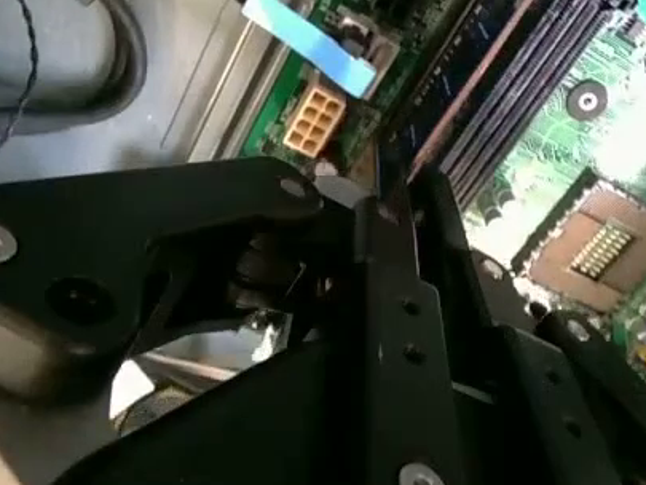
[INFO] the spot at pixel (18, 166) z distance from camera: 0.208 m
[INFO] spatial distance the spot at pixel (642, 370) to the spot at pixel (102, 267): 0.220 m
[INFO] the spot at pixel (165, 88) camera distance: 0.192 m
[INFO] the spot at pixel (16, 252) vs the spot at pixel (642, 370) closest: the spot at pixel (16, 252)
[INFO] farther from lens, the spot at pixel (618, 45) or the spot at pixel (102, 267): the spot at pixel (618, 45)
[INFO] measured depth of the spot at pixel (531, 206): 0.194 m
